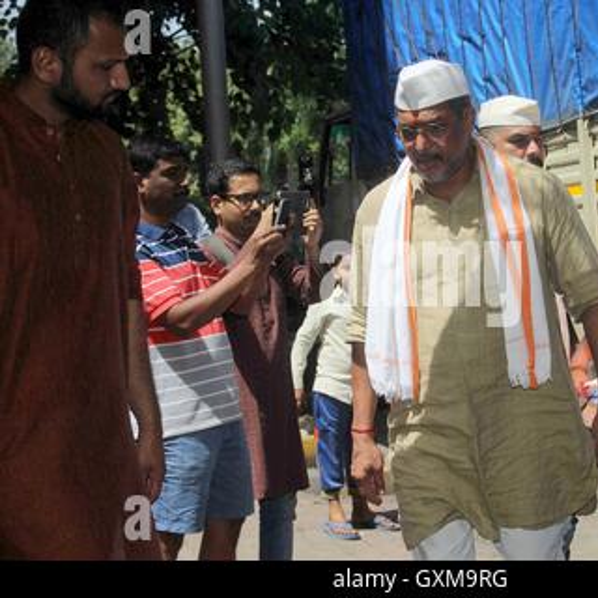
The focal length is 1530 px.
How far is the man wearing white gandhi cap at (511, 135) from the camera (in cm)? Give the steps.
Edges: (481, 103), (543, 166)
True size ≈ 36.9 cm
Apparent size = √((543 − 481)² + (166 − 103)²) = 88 px
Depth = focal length × true size / apparent size = 1530 × 36.9 / 88 = 641.6 cm
